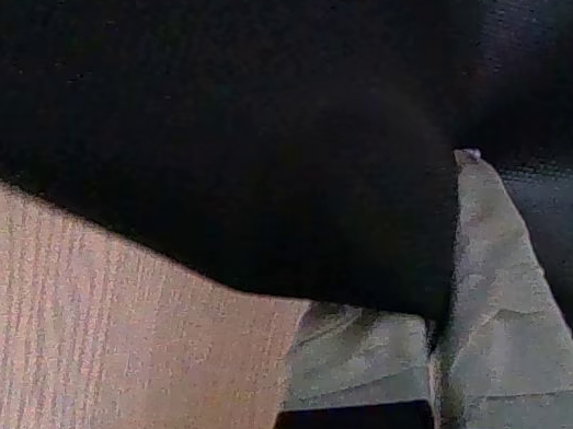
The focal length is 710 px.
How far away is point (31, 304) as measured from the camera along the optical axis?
37.6cm

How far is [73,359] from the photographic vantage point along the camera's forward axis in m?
0.393

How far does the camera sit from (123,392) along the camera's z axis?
1.343 feet

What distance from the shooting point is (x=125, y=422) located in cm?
41.6

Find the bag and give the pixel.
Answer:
[193,69]

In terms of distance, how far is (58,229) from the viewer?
36.7 cm

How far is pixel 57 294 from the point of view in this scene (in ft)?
1.245

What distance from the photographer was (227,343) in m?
0.421

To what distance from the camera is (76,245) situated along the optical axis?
1.225 feet
